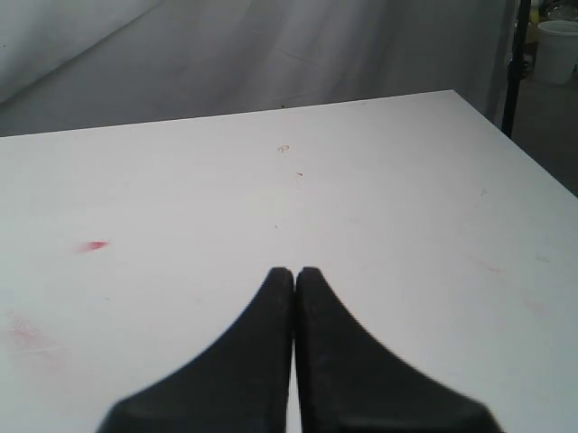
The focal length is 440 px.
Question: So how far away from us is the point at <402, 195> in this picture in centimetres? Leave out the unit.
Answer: 46.6

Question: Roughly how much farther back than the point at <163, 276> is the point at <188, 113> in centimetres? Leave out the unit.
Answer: 58.7

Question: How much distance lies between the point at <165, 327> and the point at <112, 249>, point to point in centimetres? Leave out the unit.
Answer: 12.1

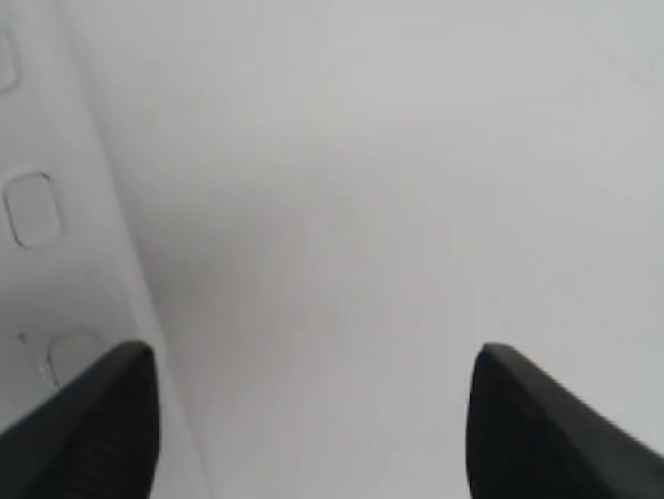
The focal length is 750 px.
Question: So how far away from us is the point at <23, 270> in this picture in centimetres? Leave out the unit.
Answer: 17.8

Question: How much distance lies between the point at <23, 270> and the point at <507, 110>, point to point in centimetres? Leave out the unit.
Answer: 13.7

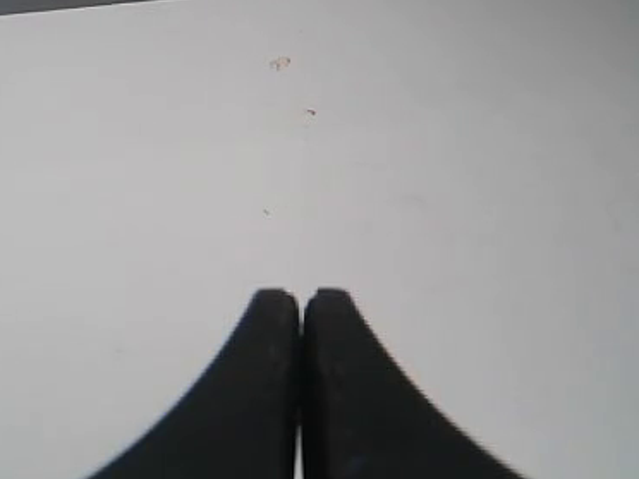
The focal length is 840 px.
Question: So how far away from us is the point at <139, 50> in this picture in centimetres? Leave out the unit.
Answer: 58.8

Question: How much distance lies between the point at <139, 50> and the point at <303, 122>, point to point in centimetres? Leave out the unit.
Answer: 15.9

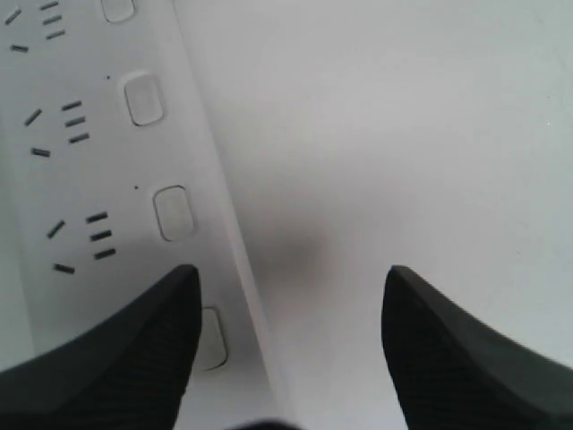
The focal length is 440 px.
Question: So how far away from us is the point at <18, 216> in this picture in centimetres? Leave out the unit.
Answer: 15.3

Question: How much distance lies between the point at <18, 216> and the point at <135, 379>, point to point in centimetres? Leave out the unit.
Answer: 10.5

